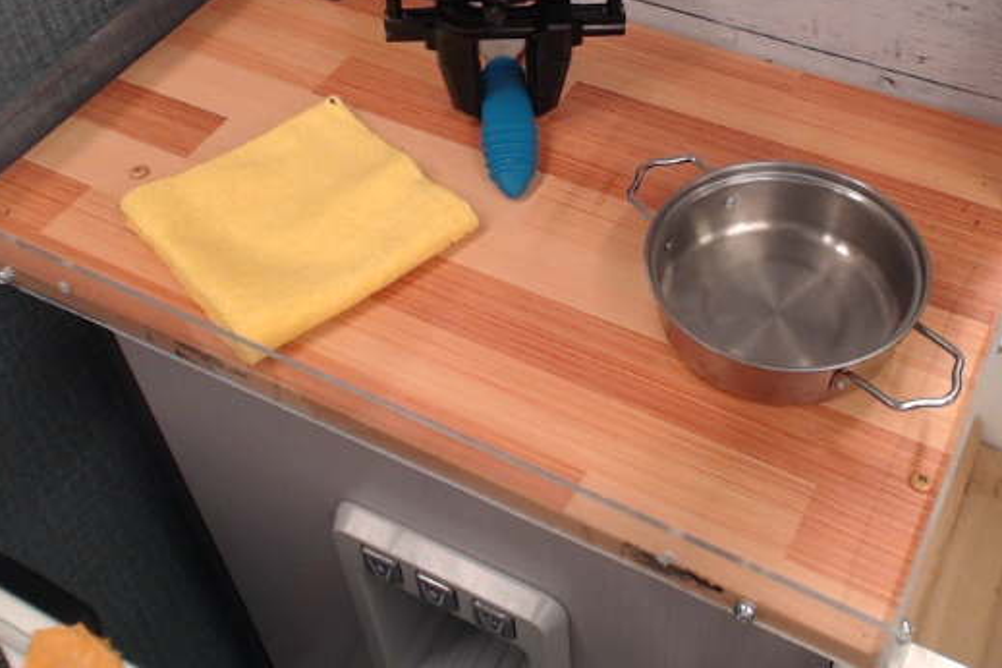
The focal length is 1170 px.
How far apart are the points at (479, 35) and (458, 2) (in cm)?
1.7
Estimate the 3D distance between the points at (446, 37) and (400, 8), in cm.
2.3
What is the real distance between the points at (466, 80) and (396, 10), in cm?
4.2
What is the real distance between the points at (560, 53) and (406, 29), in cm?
6.5
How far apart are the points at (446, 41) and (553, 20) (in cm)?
4.5
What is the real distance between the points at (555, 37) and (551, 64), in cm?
1.5
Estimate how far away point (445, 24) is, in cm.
48.1
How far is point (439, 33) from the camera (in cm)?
48.1
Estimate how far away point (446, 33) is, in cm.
48.0
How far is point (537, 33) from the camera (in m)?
0.488
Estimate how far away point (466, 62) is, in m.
0.492
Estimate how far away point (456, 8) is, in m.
0.482
